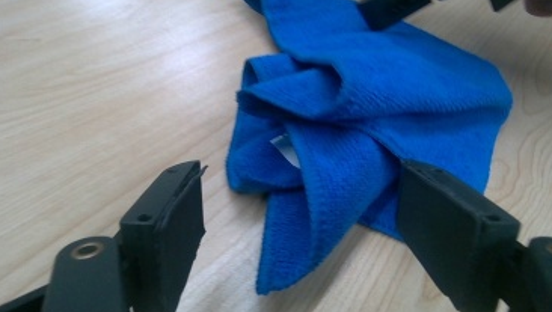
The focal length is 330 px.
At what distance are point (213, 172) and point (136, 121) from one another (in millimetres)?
58

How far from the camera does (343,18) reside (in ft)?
0.82

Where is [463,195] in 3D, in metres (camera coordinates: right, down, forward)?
(0.044, 0.009, 0.078)

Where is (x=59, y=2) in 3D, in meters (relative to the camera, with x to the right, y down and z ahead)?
(-0.173, -0.123, 0.257)

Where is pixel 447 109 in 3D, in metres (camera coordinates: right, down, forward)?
(0.086, -0.023, 0.167)

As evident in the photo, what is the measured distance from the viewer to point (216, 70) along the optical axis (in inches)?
8.65

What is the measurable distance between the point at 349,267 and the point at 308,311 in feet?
0.09

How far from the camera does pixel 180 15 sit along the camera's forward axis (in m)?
0.26

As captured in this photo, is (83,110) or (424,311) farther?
(83,110)

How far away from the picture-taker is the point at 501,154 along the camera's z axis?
19.3 centimetres

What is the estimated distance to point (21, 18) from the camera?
0.24 meters

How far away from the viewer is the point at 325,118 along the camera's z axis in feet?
0.48

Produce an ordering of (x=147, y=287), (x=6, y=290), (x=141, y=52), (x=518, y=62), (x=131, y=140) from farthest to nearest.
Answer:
(x=518, y=62)
(x=141, y=52)
(x=131, y=140)
(x=6, y=290)
(x=147, y=287)

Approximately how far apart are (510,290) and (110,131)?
184 millimetres

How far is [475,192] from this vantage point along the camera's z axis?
8.0cm

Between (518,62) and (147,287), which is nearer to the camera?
(147,287)

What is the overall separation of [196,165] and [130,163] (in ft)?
0.29

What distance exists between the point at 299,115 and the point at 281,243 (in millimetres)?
55

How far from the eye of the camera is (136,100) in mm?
196

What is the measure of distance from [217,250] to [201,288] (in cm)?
1.7

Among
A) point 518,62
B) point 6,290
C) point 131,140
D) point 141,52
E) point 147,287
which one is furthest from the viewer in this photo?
point 518,62

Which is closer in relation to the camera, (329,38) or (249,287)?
(249,287)

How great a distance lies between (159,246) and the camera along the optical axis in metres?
0.07
